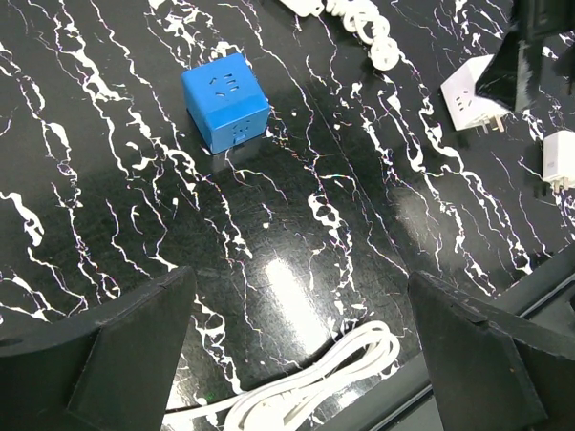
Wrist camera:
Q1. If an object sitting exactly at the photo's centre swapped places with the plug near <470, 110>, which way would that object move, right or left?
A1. right

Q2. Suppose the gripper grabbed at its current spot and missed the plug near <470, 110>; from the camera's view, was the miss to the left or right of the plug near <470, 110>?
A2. left

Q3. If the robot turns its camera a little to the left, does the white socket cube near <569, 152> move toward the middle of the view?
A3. no

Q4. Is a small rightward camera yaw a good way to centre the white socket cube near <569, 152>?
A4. yes

